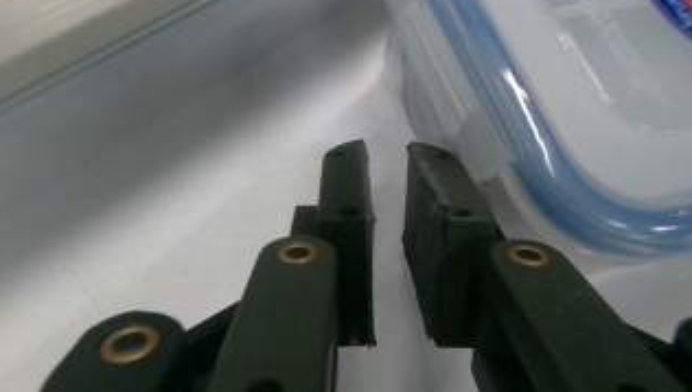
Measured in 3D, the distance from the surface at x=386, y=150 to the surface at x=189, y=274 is 58 mm.
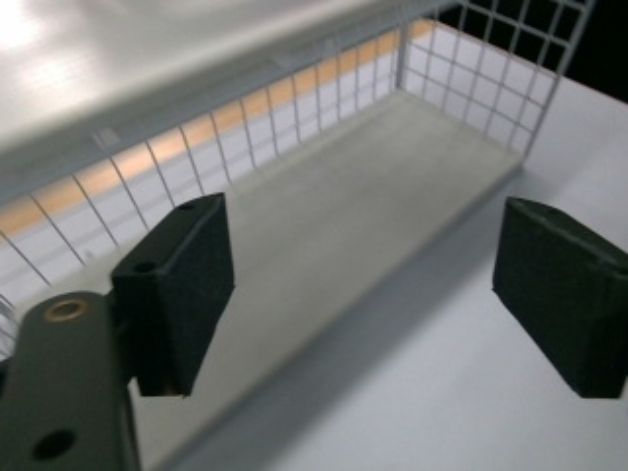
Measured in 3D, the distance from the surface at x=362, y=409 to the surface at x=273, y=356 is 62 mm.
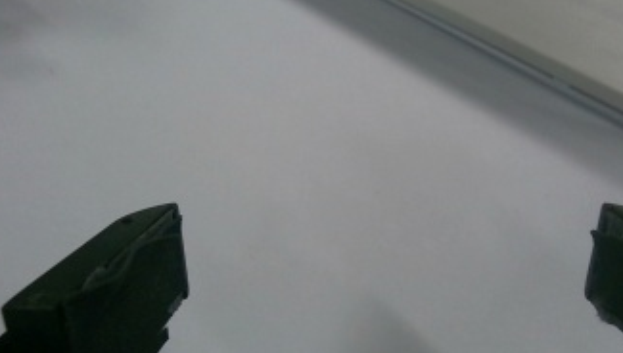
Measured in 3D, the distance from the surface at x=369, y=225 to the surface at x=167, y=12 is 207 mm.
